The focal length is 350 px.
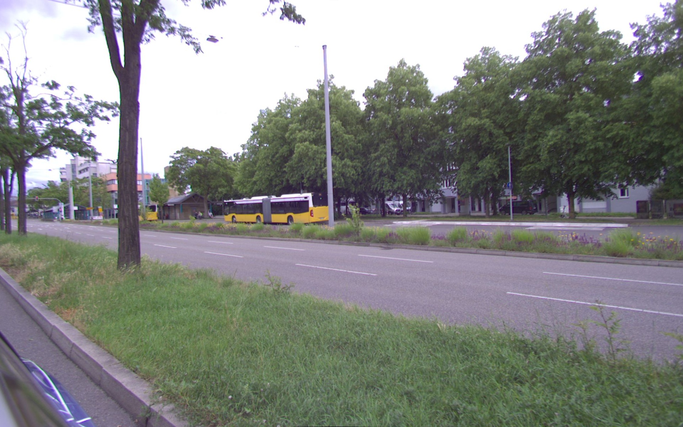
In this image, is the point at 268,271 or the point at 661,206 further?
the point at 661,206

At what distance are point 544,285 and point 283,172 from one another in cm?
3280

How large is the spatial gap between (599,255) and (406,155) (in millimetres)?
25445

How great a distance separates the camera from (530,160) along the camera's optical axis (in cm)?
2804

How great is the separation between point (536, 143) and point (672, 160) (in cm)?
807

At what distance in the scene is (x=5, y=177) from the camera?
27.5 metres

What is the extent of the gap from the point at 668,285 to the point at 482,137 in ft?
79.0

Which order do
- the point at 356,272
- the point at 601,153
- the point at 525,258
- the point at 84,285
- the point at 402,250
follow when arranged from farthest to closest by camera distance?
the point at 601,153
the point at 402,250
the point at 525,258
the point at 356,272
the point at 84,285

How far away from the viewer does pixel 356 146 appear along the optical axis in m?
38.7

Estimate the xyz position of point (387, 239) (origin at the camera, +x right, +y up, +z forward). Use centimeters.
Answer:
(232, -122, 1621)

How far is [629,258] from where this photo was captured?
410 inches

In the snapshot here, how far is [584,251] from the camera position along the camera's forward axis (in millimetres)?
11280

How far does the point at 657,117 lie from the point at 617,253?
15.5 meters

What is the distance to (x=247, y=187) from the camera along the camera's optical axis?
47469mm

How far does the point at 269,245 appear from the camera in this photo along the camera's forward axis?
64.5 ft

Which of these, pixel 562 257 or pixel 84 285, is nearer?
pixel 84 285

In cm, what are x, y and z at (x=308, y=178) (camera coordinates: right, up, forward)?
(-279, 334, 3571)

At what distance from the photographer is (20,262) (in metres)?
10.4

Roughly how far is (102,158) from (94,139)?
1355 mm

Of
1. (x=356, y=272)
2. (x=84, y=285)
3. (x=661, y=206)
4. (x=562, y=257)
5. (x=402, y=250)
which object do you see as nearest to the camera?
(x=84, y=285)

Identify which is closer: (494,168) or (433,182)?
(494,168)

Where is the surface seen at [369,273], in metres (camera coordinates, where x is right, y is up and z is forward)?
(0.89, -1.59, 9.50)

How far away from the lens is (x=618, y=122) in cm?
2420
